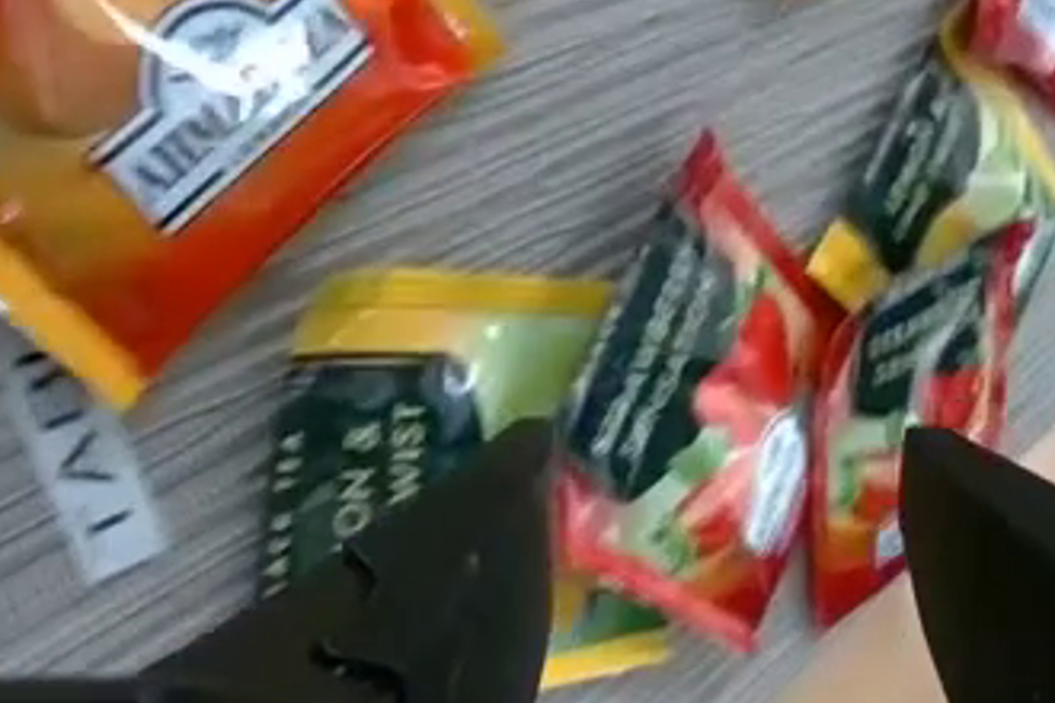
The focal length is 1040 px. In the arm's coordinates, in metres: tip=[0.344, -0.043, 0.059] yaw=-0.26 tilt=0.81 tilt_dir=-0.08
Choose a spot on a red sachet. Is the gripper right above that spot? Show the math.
Red sachet: pixel (698, 404)
Where the gripper would land: (454, 373)
Error right in the picture ≈ 0.040 m
Error up in the picture ≈ -0.012 m
Picture right, in the arm's axes = (cos(yaw), sin(yaw)) = (cos(-0.26), sin(-0.26)) = (0.966, -0.257)
Picture up, in the arm's axes = (-sin(yaw), cos(yaw)) = (0.257, 0.966)
Move = error right · picture right + error up · picture up = 0.040 · (0.966, -0.257) + (-0.012) · (0.257, 0.966) = (0.036, -0.022) m
New position = tip + move = (0.344, -0.043) + (0.036, -0.022) = (0.380, -0.065) m
Distance to move = √(0.036² + (-0.022)²) = 0.042 m
Lined up (within 0.02 m)? 0.042 ≥ 0.02, so no
